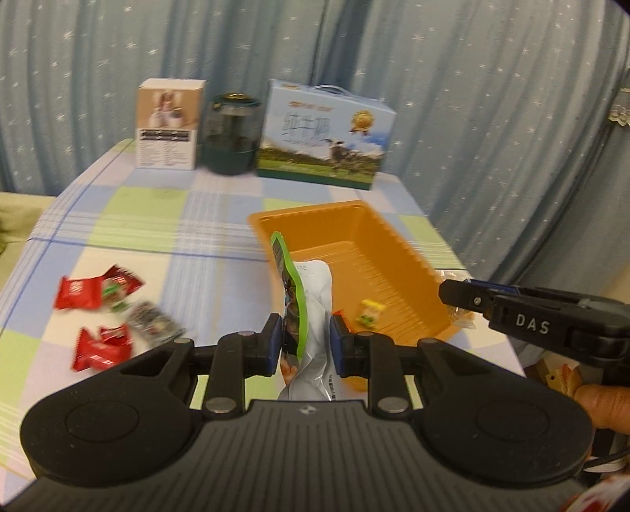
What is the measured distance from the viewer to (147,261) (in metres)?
0.374

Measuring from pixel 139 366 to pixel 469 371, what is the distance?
102 millimetres

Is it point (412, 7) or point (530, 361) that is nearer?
point (412, 7)

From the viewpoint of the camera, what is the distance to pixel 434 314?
38.3cm

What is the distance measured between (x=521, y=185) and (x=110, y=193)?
132.8 centimetres

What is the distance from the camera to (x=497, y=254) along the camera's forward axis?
1.103m

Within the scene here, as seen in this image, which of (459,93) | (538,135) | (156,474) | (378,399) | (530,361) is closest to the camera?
(156,474)

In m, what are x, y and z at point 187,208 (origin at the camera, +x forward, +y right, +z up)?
(0.485, -0.212, 0.073)

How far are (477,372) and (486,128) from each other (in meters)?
1.083

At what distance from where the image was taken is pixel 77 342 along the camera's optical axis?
22.8cm

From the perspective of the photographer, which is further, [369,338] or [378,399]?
[369,338]

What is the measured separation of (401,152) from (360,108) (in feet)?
1.084

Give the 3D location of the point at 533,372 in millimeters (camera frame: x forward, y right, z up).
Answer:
(1063, 1145, -623)

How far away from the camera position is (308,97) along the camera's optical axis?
0.532 metres

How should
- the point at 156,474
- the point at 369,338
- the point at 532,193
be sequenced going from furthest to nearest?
the point at 532,193
the point at 369,338
the point at 156,474

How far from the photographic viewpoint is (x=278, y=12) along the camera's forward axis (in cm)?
53.0

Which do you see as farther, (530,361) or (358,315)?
(530,361)

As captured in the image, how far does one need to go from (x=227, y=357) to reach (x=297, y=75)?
702 millimetres

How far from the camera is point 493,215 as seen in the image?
1.047 m

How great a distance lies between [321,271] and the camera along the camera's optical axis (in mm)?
155

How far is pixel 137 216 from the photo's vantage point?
43.5cm

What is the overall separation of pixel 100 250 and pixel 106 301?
10.8cm

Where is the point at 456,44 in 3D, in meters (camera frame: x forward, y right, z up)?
(0.618, 0.434, 0.596)
